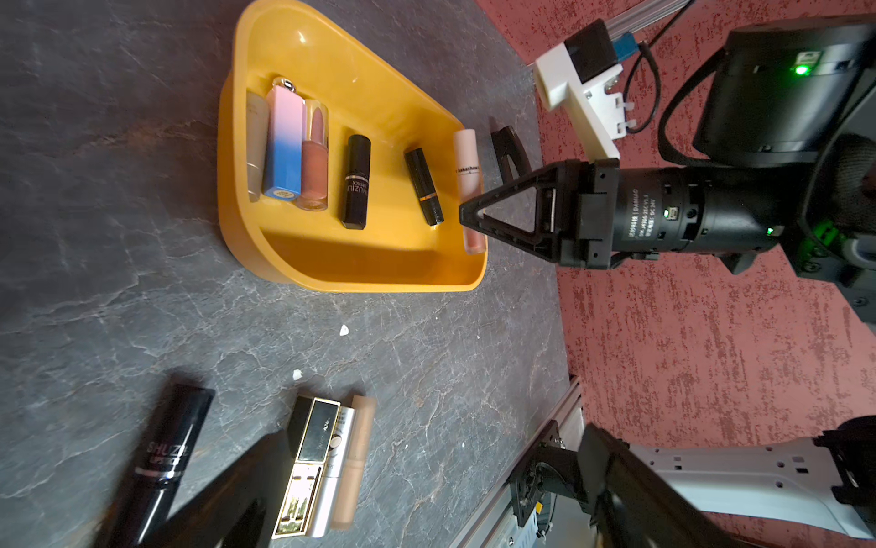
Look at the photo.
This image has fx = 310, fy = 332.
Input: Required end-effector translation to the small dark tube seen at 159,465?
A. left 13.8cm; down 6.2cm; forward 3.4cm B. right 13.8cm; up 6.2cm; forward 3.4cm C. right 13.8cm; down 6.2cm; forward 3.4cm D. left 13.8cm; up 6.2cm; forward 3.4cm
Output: A
